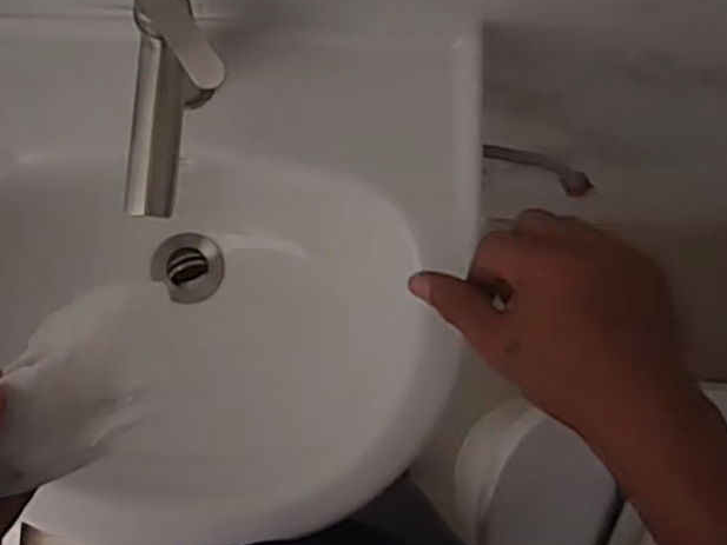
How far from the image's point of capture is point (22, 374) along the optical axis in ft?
1.28

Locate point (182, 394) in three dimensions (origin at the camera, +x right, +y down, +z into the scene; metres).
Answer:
(-0.159, 0.107, 0.732)

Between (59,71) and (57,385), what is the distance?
28.2 centimetres

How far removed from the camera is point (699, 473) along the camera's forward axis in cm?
44.3

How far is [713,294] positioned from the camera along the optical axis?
1.41m

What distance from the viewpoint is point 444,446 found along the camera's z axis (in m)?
1.48

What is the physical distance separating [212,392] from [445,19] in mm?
357

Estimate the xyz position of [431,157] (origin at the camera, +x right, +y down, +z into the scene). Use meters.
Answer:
(0.044, -0.080, 0.603)

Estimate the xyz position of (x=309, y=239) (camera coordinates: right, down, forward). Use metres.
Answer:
(-0.045, -0.026, 0.670)

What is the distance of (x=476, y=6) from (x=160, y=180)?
0.27 meters

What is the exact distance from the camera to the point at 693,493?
17.40 inches

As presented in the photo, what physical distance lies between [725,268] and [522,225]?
3.311ft

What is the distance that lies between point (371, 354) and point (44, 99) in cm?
29.8

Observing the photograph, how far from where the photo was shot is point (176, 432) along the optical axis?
735 millimetres

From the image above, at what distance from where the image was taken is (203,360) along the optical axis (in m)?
0.72

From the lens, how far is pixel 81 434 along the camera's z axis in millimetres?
420

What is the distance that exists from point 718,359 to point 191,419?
3.135 feet

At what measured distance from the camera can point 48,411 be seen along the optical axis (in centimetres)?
39.9
